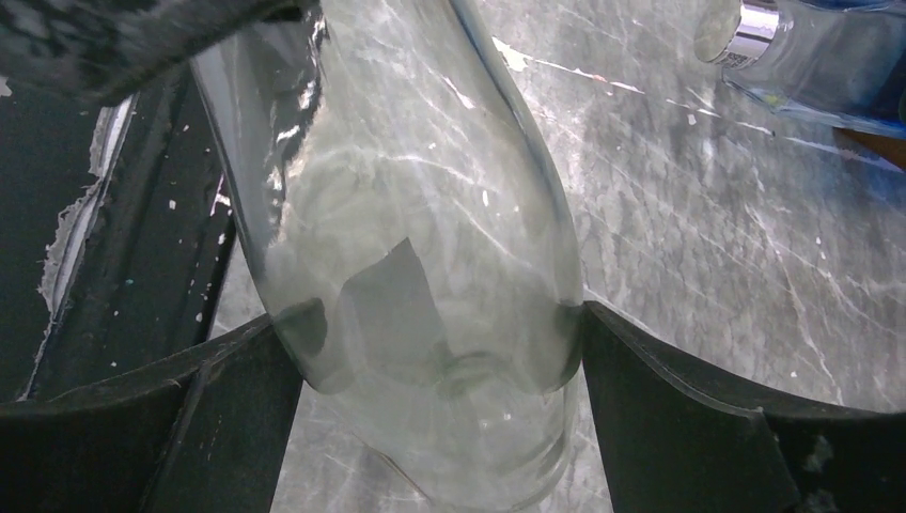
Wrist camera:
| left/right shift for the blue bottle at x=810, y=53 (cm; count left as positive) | -17.8 |
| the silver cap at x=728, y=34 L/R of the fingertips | right |
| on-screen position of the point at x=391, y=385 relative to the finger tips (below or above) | below |
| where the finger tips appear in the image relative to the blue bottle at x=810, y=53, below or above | below |
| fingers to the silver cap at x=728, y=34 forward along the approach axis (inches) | 5.8 |
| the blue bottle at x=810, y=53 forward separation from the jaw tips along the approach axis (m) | 0.141 |
